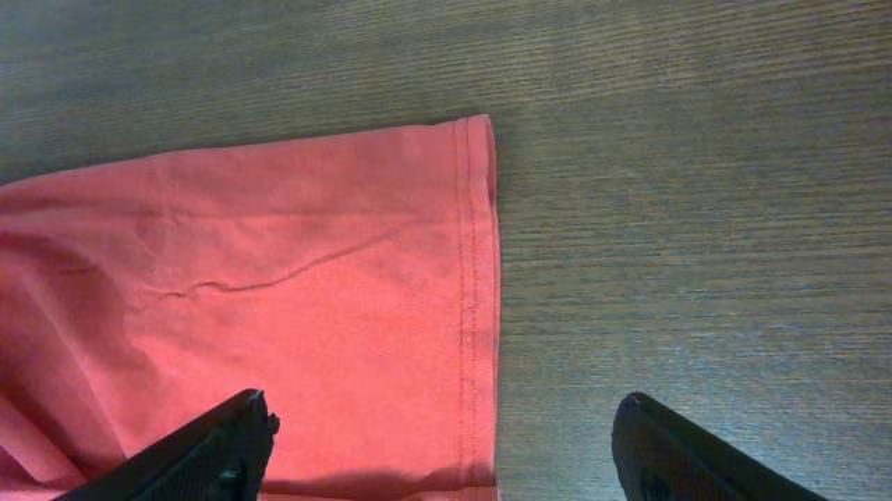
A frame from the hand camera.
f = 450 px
Would the gripper have to move left or right to meet the red garment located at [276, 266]? left
How far in front of the end effector tip, along its axis, is the red garment? 5.0 in
